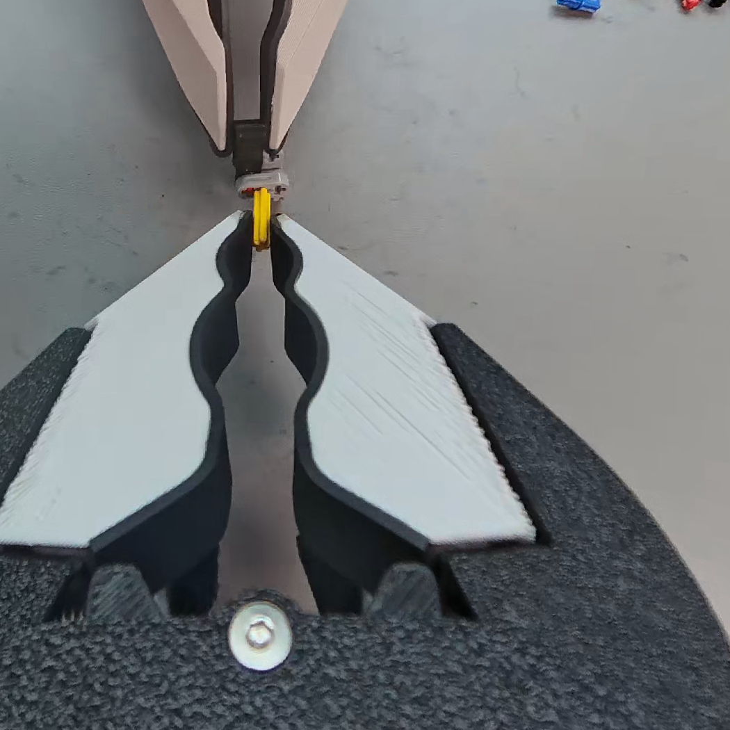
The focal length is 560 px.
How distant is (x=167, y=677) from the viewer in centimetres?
5.2

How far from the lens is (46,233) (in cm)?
14.6

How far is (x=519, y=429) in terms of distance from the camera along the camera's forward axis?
0.09 m

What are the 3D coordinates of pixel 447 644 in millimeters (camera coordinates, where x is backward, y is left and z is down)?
(-58, -6, 25)

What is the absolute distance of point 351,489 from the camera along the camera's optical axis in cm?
7.3

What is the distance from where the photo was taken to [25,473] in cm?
6.7

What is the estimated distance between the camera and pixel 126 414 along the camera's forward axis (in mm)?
76

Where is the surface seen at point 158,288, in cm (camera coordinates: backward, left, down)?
(-9.9, 3.9, -1.5)

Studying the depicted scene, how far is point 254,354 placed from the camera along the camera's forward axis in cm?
16.1

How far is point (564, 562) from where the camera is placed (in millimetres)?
71

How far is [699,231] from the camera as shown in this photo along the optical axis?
209 mm

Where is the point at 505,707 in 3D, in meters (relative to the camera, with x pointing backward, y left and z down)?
(-0.055, -0.011, 0.028)
